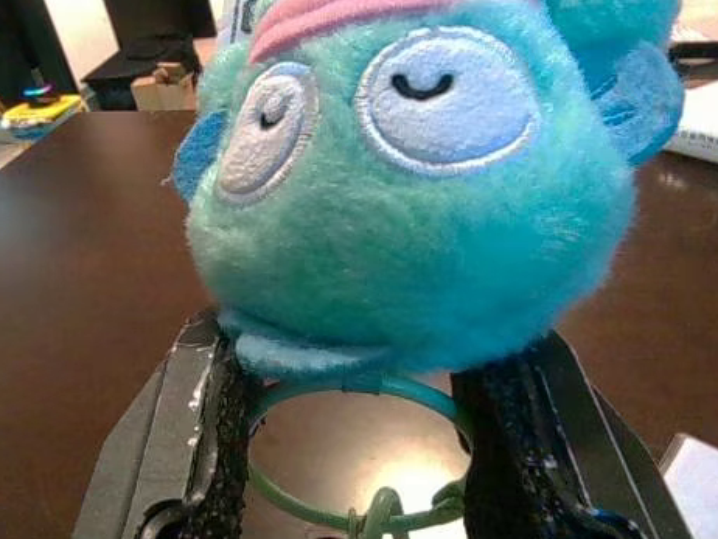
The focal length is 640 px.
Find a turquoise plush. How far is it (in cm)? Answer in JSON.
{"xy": [406, 180], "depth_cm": 7.3}
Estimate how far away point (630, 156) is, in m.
0.085
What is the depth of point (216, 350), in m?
0.087
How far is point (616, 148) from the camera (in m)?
0.078
